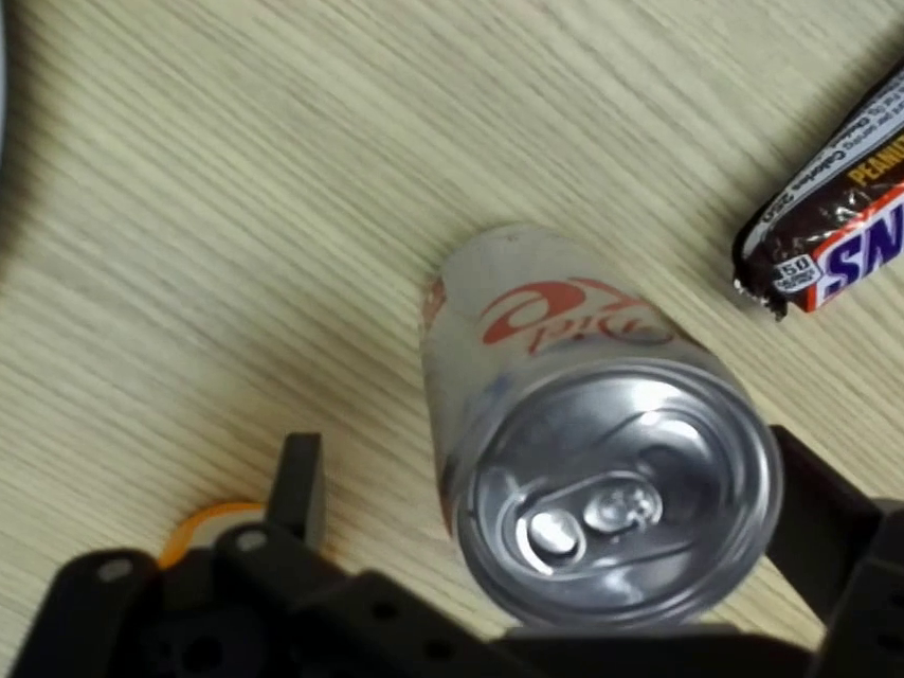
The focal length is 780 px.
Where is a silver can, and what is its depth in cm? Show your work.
Location: (612, 473)
Edge pixels: (434, 444), (751, 403)
Apparent span = sqrt((751 - 434)**2 + (444 - 403)**2) = 320 px
Actual span ~ 5.3 cm
Distance = focal length * actual span / apparent span = 780 * 5.3 / 320 = 12.9 cm
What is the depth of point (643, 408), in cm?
12.3
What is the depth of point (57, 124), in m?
0.207
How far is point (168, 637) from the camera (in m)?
0.112
